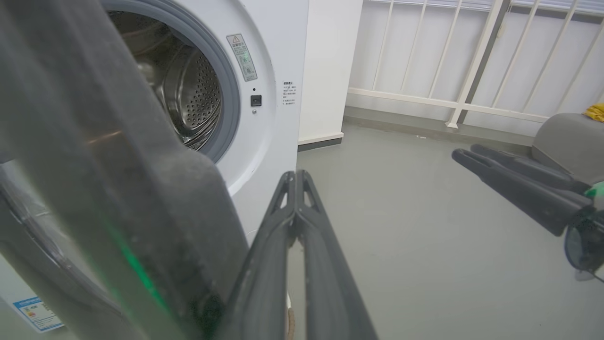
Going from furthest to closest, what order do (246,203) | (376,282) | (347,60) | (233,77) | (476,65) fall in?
1. (476,65)
2. (347,60)
3. (376,282)
4. (246,203)
5. (233,77)

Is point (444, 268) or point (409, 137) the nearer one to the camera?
point (444, 268)

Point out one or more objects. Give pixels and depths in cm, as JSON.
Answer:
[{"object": "white railing", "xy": [471, 71], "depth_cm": 149.8}]

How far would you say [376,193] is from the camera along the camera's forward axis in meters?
1.019

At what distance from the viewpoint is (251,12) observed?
1.222 feet

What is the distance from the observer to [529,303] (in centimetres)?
61.5

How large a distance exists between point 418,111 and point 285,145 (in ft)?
5.357

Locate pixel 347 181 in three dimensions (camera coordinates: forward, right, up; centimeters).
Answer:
(108.3, 22.1, -8.2)

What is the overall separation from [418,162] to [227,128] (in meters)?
1.147

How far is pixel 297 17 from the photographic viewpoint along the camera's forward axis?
16.10 inches

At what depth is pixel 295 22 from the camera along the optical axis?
0.412 meters

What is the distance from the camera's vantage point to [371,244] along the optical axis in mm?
776

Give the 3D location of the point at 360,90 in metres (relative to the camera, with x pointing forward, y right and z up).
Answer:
(1.842, 0.482, 0.585)

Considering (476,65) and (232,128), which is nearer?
(232,128)

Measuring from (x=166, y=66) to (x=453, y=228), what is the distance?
112.1 cm

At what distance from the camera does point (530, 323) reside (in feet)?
1.864

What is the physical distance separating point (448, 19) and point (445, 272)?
1.545 metres

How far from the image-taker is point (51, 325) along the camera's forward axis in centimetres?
47.1
